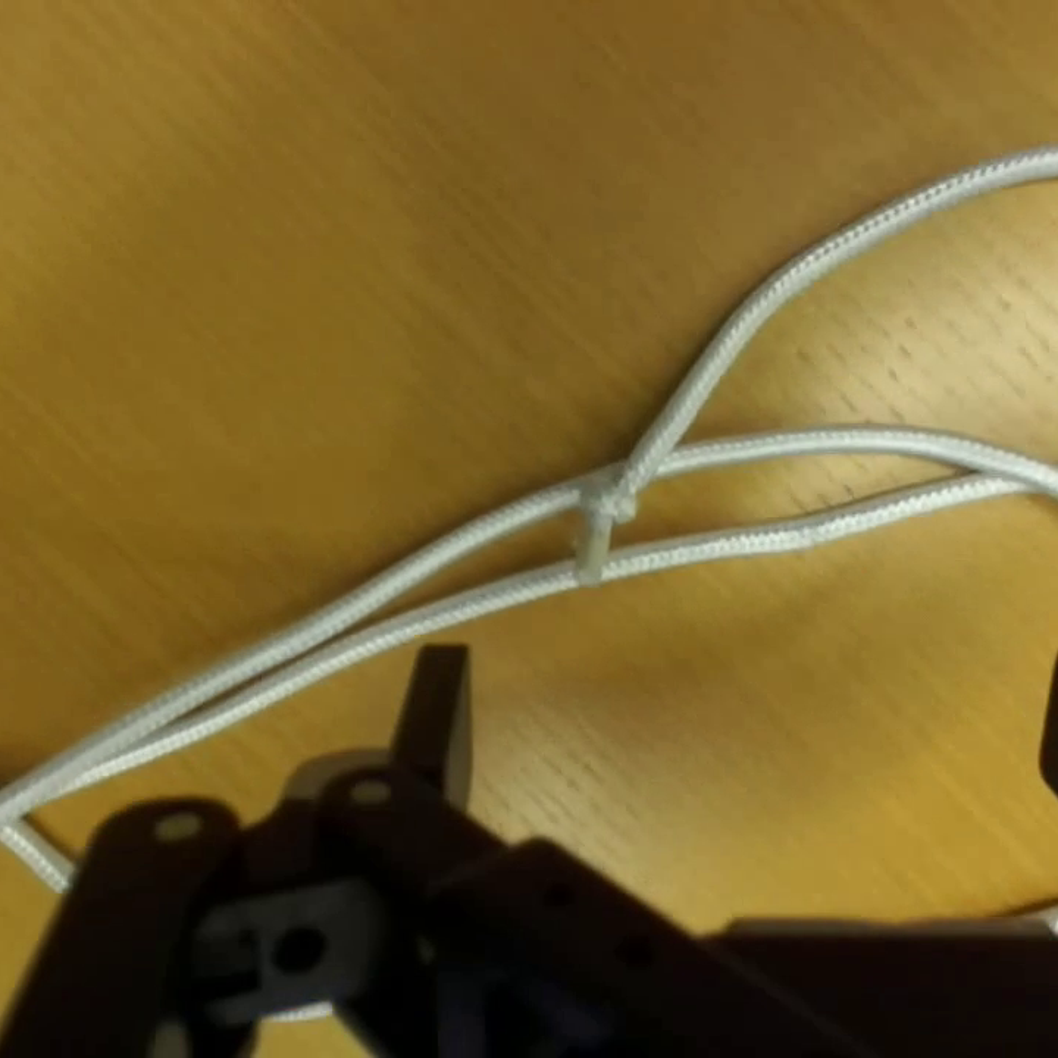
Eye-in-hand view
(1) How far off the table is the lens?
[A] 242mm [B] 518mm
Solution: [A]
